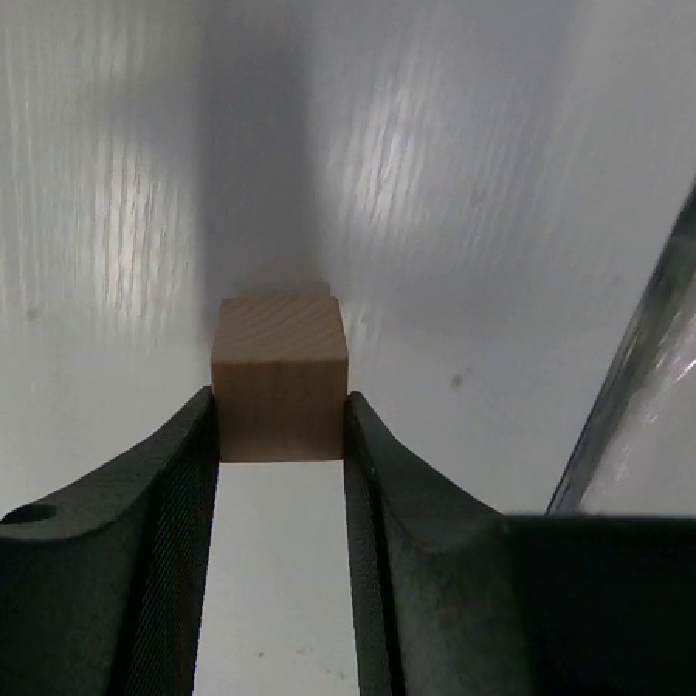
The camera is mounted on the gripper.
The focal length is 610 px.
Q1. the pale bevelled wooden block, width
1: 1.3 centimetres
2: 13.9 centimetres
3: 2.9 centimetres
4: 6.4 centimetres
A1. 3: 2.9 centimetres

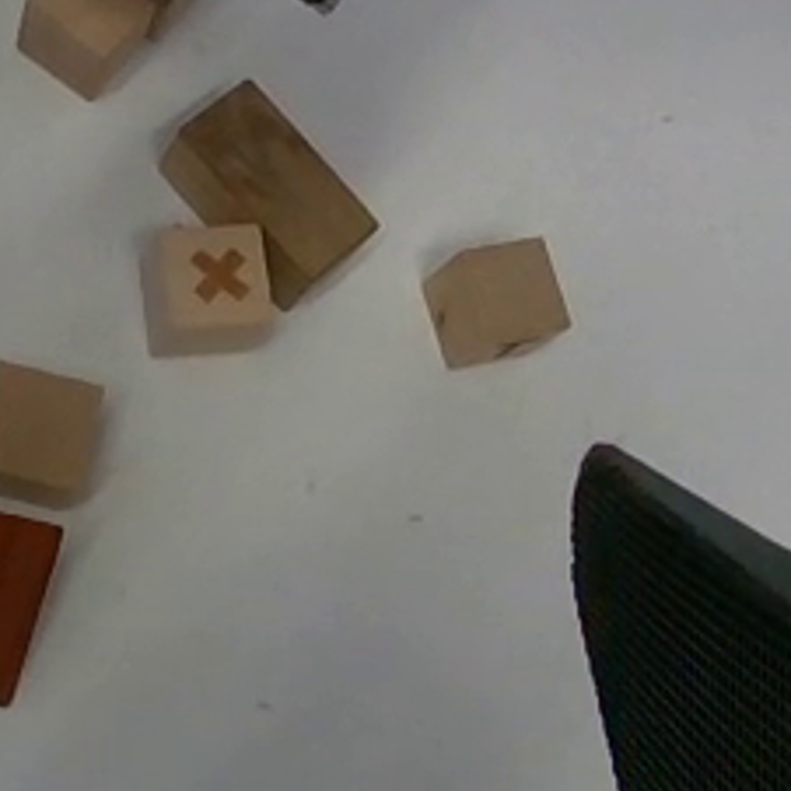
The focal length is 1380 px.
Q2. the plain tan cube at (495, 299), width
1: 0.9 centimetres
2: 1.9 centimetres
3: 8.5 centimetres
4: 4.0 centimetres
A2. 4: 4.0 centimetres

